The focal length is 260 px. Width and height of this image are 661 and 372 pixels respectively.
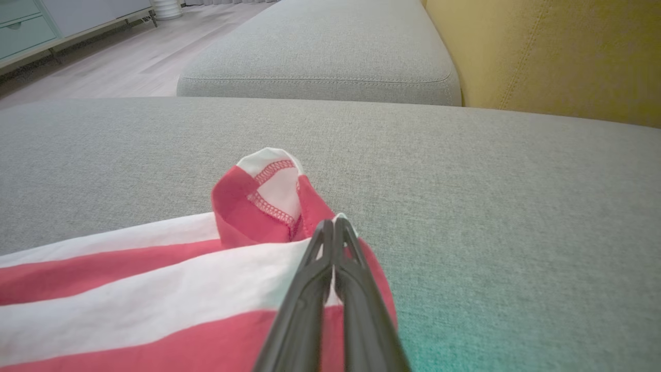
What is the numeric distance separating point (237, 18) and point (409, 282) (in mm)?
3109

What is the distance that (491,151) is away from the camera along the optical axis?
0.200 meters

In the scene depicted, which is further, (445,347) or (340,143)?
(340,143)

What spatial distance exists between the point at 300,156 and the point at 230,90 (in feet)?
1.170

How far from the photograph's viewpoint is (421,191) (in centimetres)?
16.5

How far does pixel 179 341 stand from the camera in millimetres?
90

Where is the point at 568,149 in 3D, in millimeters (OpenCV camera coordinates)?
(195, -47, 202)

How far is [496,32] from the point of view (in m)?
0.367

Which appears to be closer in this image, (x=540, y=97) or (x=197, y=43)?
(x=540, y=97)

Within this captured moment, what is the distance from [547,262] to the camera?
0.423ft

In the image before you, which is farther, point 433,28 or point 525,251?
point 433,28

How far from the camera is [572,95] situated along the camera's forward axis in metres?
0.330

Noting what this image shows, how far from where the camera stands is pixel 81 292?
0.375ft

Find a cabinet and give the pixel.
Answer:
[26, 20]

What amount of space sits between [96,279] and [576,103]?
0.532 metres

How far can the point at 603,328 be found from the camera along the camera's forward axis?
10.6cm

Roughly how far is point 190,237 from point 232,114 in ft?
0.557

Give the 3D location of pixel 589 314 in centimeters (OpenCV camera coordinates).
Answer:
(11.9, 4.9, 11.1)
